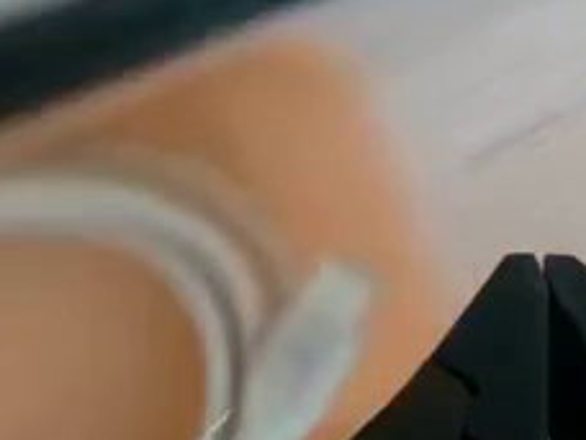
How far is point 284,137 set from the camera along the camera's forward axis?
21.4 centimetres

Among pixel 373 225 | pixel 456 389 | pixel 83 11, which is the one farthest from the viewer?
pixel 373 225

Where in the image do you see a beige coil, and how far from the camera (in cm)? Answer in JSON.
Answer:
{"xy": [147, 245], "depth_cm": 20.8}

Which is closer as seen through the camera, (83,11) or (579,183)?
(83,11)

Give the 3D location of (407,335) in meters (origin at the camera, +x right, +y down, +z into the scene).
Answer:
(0.033, 0.033, 0.240)

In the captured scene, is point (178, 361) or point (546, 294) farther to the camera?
point (178, 361)

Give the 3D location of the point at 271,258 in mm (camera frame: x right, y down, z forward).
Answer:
(-4, 10, 220)

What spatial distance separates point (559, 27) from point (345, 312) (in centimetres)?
10.5

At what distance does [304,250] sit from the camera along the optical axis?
0.732ft

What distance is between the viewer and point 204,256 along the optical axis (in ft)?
0.700

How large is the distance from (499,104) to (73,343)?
12.8cm

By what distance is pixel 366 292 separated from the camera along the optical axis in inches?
9.13

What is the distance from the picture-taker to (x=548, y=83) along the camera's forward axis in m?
0.240

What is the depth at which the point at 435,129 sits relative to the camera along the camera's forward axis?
230mm

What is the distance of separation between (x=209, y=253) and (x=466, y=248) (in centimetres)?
7.6

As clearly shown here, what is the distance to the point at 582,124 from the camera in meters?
0.248

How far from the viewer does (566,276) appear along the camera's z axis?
0.094 meters
